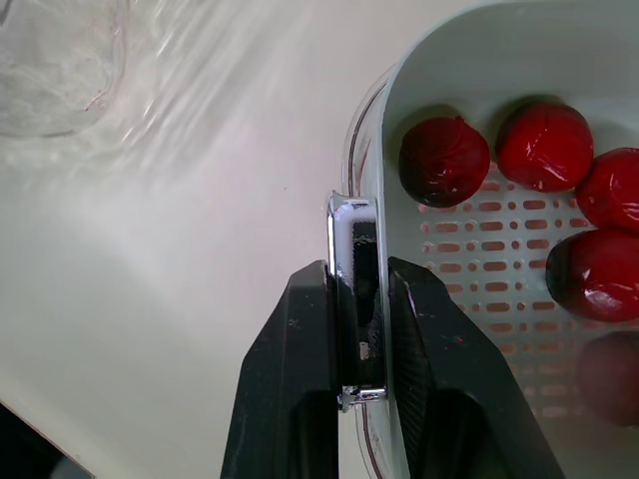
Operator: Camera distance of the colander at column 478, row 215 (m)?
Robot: 0.144 m.
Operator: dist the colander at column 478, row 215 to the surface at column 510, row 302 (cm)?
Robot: I'd say 3.4 cm.
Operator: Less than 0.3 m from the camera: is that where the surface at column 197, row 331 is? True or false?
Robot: true
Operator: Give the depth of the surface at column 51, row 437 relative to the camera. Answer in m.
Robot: Roughly 0.201 m from the viewpoint.
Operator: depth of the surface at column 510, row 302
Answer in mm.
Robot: It's about 143 mm away.
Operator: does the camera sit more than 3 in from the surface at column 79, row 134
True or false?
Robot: true
